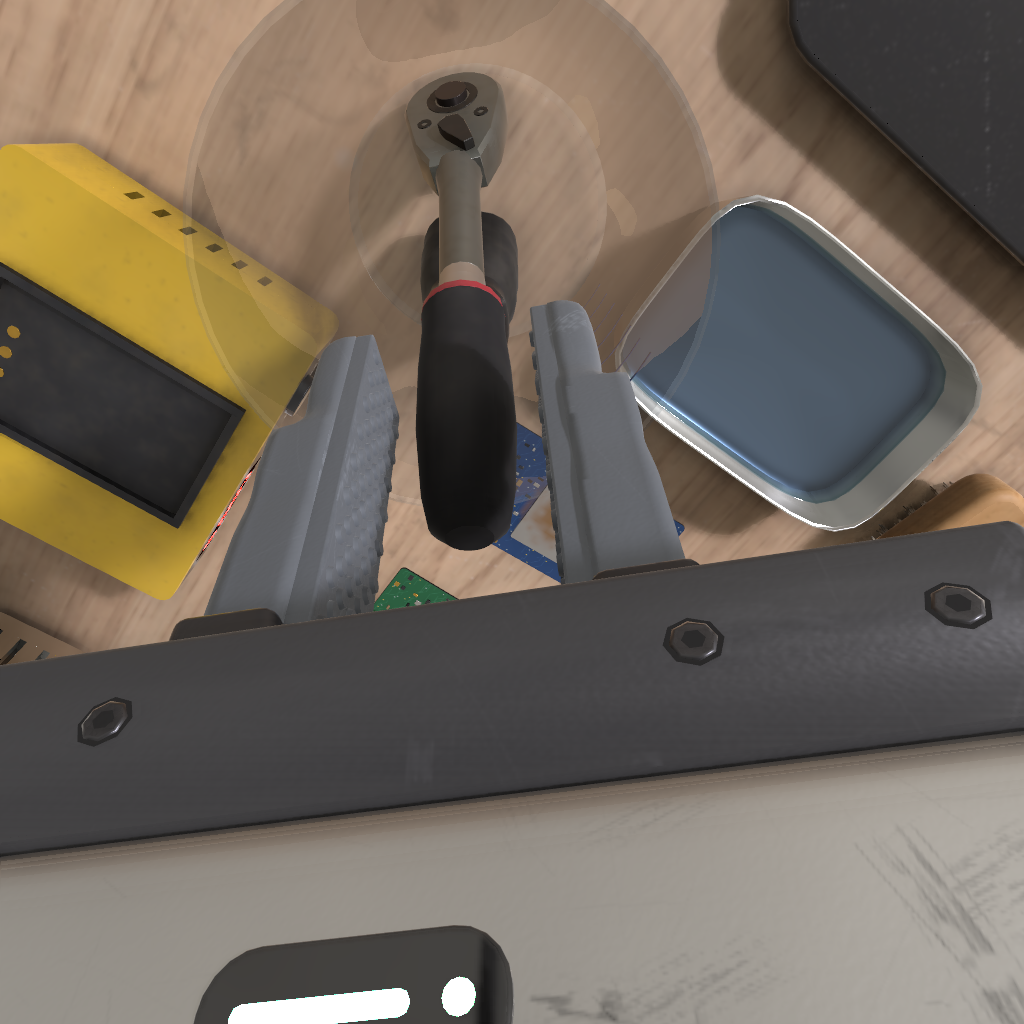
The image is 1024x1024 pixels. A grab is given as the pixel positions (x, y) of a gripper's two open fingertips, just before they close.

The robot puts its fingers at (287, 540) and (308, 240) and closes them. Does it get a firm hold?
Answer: No

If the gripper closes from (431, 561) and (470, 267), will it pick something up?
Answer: Yes

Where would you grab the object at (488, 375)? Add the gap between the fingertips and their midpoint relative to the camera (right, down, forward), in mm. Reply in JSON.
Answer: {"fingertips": [[371, 413], [565, 395]], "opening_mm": 44, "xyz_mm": [-10, -24, 167]}

